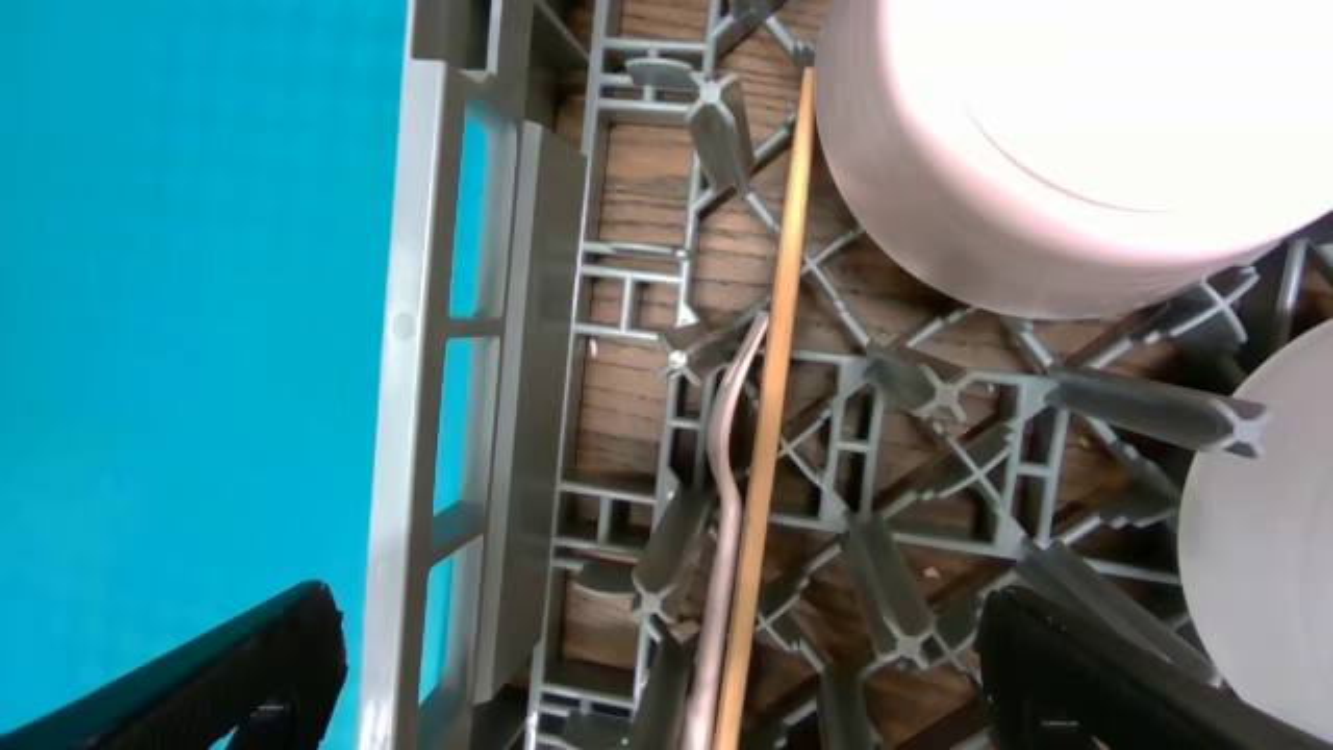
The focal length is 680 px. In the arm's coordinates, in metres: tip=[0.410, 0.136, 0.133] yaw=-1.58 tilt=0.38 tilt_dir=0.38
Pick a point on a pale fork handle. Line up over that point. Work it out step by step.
Pale fork handle: pixel (723, 553)
Where the gripper would land: (715, 465)
Offset right in the picture ≈ 0.003 m
Offset up in the picture ≈ -0.022 m
Picture right, in the arm's axes = (cos(yaw), sin(yaw)) = (cos(-1.58), sin(-1.58)) = (-0.009, -1.000)
Picture up, in the arm's axes = (-sin(yaw), cos(yaw)) = (1.000, -0.009)
Move = offset right · picture right + offset up · picture up = 0.003 · (-0.009, -1.000) + (-0.022) · (1.000, -0.009) = (-0.022, -0.003) m
New position = tip + move = (0.410, 0.136) + (-0.022, -0.003) = (0.388, 0.133) m
Distance to move = √((-0.022)² + (-0.003)²) = 0.022 m
Lined up already (within 0.02 m)? 0.022 ≥ 0.02, so no
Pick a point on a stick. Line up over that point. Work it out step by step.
Stick: pixel (775, 376)
Where the gripper would land: (715, 465)
Offset right in the picture ≈ 0.017 m
Offset up in the picture ≈ 0.027 m
Picture right, in the arm's axes = (cos(yaw), sin(yaw)) = (cos(-1.58), sin(-1.58)) = (-0.009, -1.000)
Picture up, in the arm's axes = (-sin(yaw), cos(yaw)) = (1.000, -0.009)
Move = offset right · picture right + offset up · picture up = 0.017 · (-0.009, -1.000) + 0.027 · (1.000, -0.009) = (0.027, -0.017) m
New position = tip + move = (0.410, 0.136) + (0.027, -0.017) = (0.437, 0.119) m
Distance to move = √(0.027² + (-0.017)²) = 0.032 m
Lined up already (within 0.02 m)? 0.032 ≥ 0.02, so no
